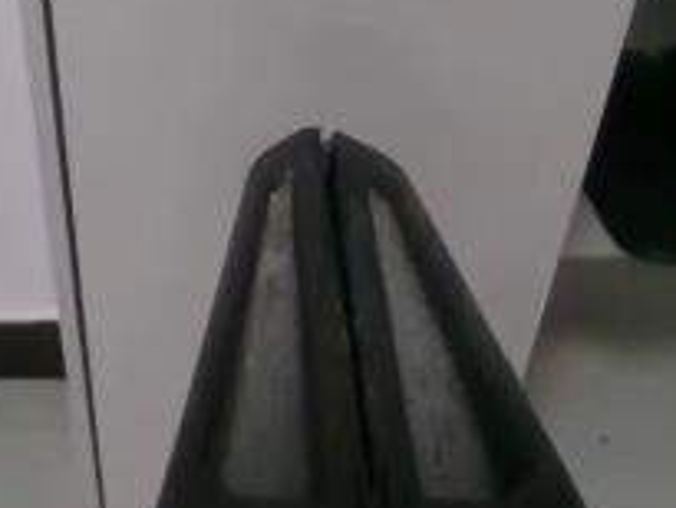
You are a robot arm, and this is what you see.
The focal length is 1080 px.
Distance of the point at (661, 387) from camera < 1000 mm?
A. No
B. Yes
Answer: B
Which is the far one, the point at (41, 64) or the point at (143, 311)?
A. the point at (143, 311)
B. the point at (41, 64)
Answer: A
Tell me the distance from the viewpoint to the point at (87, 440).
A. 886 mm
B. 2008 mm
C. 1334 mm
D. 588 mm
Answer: D
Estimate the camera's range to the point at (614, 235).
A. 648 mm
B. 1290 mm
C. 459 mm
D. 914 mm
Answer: A
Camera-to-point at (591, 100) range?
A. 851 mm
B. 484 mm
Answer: B
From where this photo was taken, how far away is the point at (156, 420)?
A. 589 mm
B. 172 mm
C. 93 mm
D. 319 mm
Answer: A
